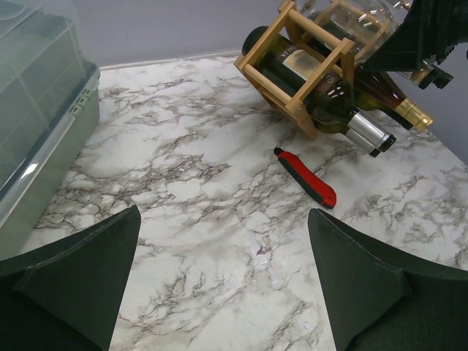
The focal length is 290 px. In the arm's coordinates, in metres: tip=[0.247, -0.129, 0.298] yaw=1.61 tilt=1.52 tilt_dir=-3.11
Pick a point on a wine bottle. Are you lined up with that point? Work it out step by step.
Wine bottle: pixel (287, 65)
Going straight down, the gripper lands at: (189, 323)
Offset right in the picture ≈ 0.107 m
Offset up in the picture ≈ 0.342 m
Picture right, in the arm's axes = (cos(yaw), sin(yaw)) = (cos(1.61), sin(1.61)) = (-0.039, 0.999)
Picture up, in the arm's axes = (-sin(yaw), cos(yaw)) = (-0.999, -0.039)
Move = offset right * picture right + offset up * picture up = 0.107 * (-0.039, 0.999) + 0.342 * (-0.999, -0.039) = (-0.346, 0.094) m
New position = tip + move = (0.247, -0.129) + (-0.346, 0.094) = (-0.099, -0.035) m
Distance to move = sqrt((-0.346)^2 + 0.094^2) = 0.359 m
Lined up (within 0.02 m)? 0.359 >= 0.02, so no
